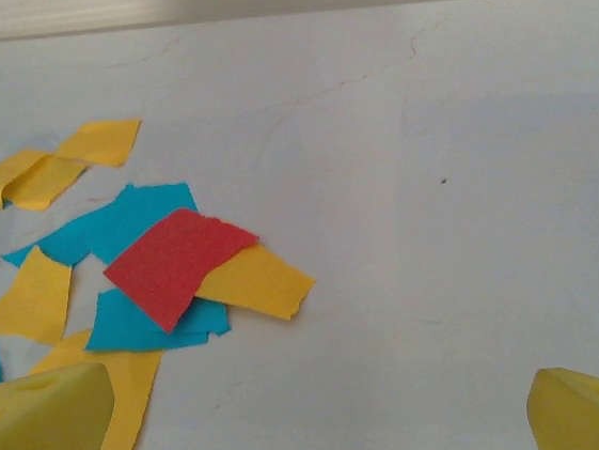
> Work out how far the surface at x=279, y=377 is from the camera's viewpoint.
Roughly 17.6 cm.
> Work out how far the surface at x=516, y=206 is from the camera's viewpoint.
Roughly 21.4 cm.
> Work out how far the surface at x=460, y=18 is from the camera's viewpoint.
Roughly 34.6 cm.
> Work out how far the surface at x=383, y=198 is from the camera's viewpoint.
Roughly 23.2 cm.
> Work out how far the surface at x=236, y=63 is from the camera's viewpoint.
Roughly 35.1 cm.
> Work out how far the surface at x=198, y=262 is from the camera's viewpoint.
Roughly 21.4 cm.
